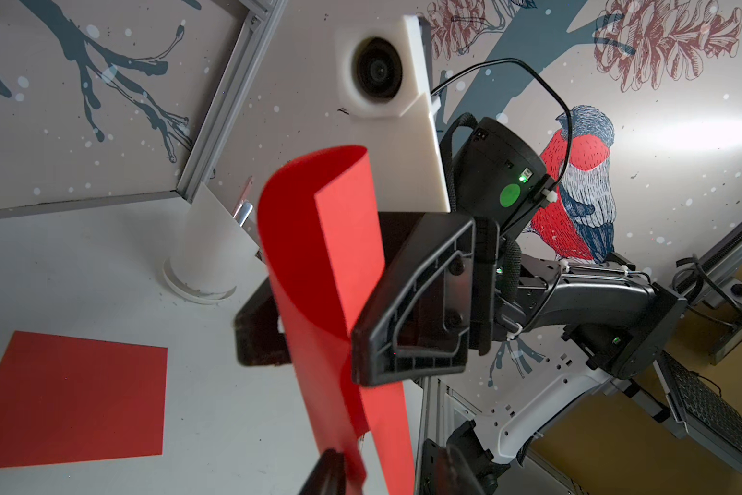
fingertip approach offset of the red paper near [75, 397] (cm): 19.3
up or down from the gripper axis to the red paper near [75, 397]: down
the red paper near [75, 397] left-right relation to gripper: left
